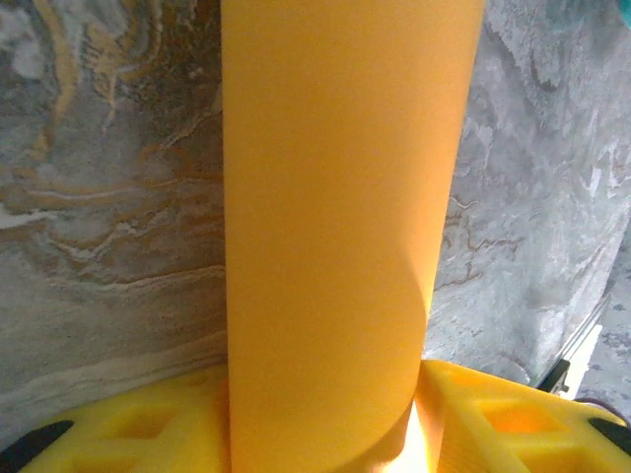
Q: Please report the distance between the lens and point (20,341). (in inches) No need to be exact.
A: Close to 2 in.
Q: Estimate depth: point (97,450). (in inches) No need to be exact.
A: Looks like 2 in.
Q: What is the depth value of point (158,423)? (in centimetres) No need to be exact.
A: Point (158,423) sits about 7 cm away.
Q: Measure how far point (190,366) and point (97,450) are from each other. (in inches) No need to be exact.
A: ~1 in
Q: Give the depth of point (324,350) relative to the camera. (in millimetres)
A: About 67 mm from the camera.
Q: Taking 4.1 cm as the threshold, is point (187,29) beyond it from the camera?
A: Yep.
